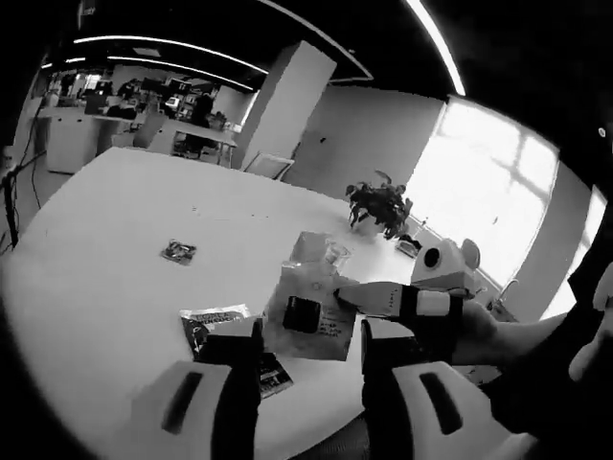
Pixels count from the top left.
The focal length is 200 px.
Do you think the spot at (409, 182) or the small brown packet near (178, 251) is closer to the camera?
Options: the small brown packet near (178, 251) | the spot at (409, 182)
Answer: the small brown packet near (178, 251)
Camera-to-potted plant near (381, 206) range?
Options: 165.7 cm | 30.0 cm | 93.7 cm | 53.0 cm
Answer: 93.7 cm
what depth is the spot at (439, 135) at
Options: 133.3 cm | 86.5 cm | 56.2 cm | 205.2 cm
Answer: 205.2 cm
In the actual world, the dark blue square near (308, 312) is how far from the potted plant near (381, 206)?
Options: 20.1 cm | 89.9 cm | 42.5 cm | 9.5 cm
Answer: 89.9 cm
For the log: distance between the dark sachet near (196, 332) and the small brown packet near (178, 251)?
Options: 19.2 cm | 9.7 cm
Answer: 19.2 cm
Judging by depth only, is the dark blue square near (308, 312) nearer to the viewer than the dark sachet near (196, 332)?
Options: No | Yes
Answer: Yes
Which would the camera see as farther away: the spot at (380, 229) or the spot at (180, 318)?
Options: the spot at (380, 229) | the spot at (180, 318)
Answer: the spot at (380, 229)
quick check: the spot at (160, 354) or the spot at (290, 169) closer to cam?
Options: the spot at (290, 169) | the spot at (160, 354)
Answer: the spot at (160, 354)
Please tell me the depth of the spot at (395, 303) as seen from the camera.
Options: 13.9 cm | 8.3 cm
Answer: 13.9 cm
